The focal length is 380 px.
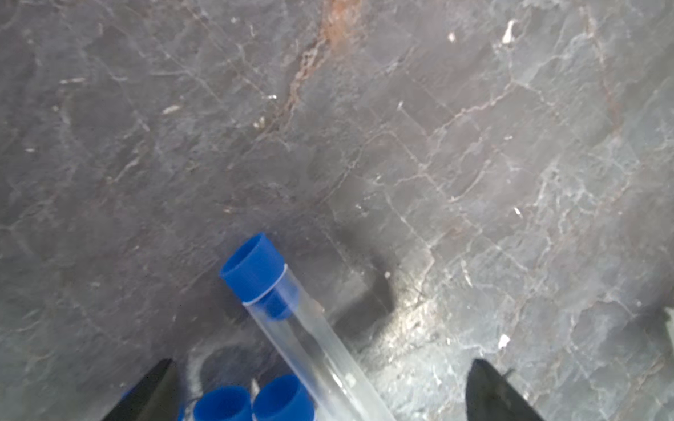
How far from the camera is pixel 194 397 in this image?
11.4 centimetres

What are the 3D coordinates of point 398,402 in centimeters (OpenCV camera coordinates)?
(1.9, 5.6, 12.9)

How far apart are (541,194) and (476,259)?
0.030m

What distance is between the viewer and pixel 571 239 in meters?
0.135

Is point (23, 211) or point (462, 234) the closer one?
point (23, 211)

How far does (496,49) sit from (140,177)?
0.112 metres

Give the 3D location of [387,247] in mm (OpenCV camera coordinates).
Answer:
(15, 10, 120)

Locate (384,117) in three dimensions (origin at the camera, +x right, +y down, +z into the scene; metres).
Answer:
(0.014, -0.027, 0.114)

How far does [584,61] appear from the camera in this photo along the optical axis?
4.95 inches

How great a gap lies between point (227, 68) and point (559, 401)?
150 millimetres

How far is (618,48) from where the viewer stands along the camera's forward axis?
0.128 meters

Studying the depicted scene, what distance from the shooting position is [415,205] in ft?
0.395

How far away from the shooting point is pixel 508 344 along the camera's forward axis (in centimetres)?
13.5

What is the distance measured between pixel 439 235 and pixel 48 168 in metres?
0.112

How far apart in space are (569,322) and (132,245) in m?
0.142

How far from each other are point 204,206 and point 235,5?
0.053 meters

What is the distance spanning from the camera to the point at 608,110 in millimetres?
130

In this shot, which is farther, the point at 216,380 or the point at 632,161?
the point at 632,161

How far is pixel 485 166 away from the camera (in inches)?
4.86

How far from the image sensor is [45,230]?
3.86 inches
